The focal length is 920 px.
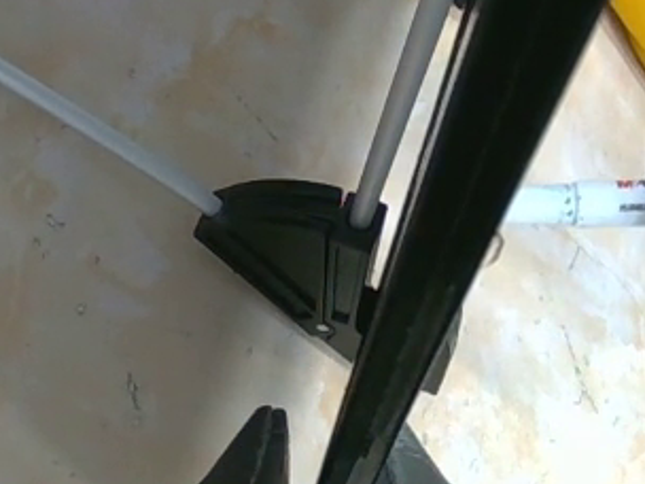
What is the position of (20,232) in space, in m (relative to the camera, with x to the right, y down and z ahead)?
(-0.061, -0.002, 0.186)

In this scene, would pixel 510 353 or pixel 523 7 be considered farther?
pixel 510 353

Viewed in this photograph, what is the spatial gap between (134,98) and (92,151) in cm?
2.0

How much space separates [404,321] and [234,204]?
0.145 m

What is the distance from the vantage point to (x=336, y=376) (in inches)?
9.10

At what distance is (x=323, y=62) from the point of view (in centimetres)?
26.8

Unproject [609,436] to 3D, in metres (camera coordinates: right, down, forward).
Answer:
(0.098, 0.066, 0.307)

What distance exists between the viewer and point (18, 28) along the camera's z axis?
203mm

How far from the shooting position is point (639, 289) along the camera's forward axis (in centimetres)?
35.5

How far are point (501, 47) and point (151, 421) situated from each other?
0.152 metres

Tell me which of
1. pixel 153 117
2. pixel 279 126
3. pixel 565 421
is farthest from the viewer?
pixel 565 421

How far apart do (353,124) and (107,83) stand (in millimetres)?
80

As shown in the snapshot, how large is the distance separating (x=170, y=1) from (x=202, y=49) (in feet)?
0.047

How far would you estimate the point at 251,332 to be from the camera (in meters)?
0.217

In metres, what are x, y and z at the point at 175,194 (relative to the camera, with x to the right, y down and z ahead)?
(-0.034, -0.011, 0.216)

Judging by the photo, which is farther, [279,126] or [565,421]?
[565,421]

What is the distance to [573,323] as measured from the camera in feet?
1.036

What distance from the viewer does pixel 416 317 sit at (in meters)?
0.073

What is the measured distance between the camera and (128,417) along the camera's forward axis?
18.8 cm

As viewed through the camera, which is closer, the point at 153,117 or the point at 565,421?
the point at 153,117

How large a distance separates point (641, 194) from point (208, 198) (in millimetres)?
98

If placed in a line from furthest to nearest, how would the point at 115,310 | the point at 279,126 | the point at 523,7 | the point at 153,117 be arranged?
the point at 279,126, the point at 153,117, the point at 115,310, the point at 523,7

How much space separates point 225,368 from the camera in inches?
8.22
